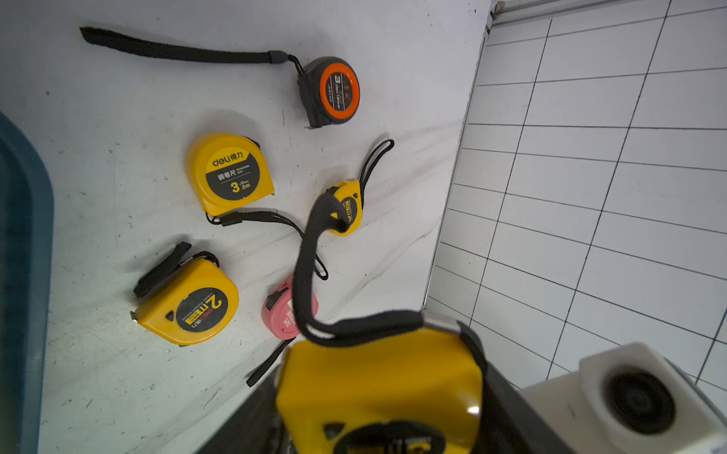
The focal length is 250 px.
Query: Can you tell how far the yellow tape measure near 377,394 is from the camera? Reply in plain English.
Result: Roughly 70 mm from the viewpoint.
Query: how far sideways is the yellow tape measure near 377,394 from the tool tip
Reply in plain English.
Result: Maybe 1 mm right.
